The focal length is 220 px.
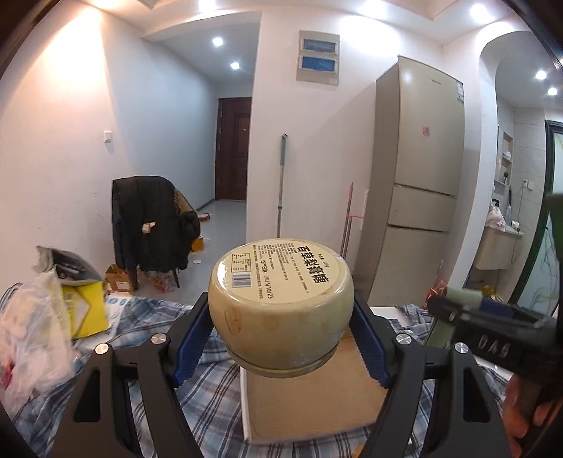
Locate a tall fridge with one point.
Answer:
[419, 183]

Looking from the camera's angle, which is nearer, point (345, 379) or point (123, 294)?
point (345, 379)

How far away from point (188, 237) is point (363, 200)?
1332 millimetres

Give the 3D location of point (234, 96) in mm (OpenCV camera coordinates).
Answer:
(-939, -2830, 3603)

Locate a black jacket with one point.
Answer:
(148, 226)

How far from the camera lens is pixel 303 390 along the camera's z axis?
0.873 ft

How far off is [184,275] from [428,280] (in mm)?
2014

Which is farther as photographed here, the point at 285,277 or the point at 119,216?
the point at 119,216

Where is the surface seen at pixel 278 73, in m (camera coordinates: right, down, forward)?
(-0.022, -1.257, 1.302)

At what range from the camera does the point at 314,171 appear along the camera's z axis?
1569 millimetres

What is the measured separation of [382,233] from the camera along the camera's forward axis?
1.263 metres

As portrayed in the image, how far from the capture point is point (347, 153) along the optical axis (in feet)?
4.916

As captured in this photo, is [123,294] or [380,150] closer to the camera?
[380,150]

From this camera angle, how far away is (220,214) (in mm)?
3494

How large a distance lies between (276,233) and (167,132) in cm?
198.6

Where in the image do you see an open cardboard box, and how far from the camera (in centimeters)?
(317, 405), 24.0 centimeters

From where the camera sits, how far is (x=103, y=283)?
15.24 inches

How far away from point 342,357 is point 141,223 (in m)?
1.398

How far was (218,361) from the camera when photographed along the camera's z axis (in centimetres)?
30.8

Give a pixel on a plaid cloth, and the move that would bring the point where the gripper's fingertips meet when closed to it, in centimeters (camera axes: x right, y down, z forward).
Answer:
[211, 388], offset (-10.5, 19.2, 12.7)

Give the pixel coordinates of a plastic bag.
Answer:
(32, 335)

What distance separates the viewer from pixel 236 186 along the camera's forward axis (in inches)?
168.35

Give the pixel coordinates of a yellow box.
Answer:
(84, 310)
